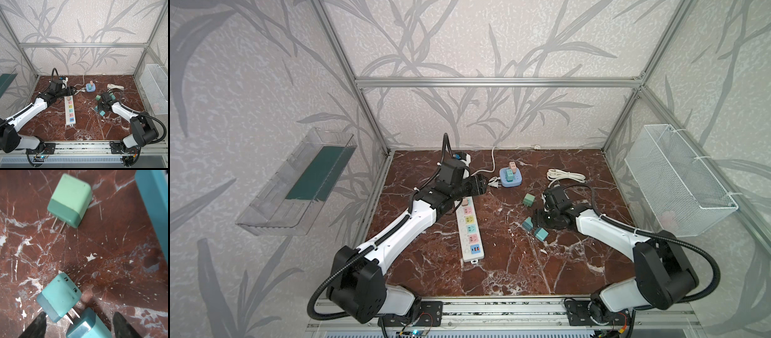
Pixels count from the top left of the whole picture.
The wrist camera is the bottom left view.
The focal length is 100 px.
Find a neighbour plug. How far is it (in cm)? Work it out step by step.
Position in the image: (61, 297)
Edge pixels: (47, 285), (70, 309)
Apparent size = √((70 - 47)² + (309 - 285)²) = 33 px
Actual size ≈ 4.0 cm
Distance = focal length × actual size / apparent size = 100 × 4.0 / 33 = 12.1 cm
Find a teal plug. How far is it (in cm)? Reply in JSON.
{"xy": [90, 333], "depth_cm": 11.6}
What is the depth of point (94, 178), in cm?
13.7
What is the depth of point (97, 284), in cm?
13.9
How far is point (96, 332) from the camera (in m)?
0.115
